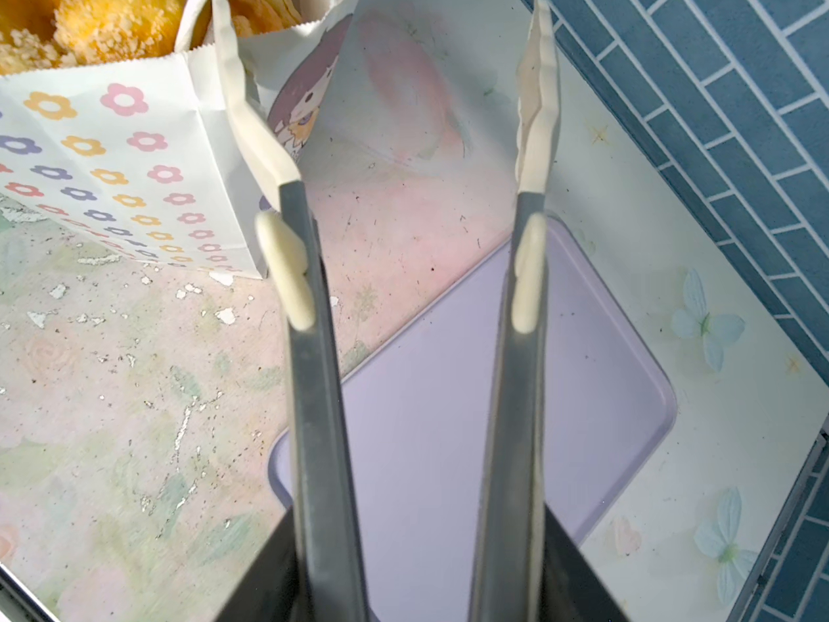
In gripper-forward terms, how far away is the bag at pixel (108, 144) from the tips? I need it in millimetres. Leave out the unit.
111
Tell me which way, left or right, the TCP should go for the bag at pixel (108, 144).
left
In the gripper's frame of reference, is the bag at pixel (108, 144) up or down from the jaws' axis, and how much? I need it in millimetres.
50 up
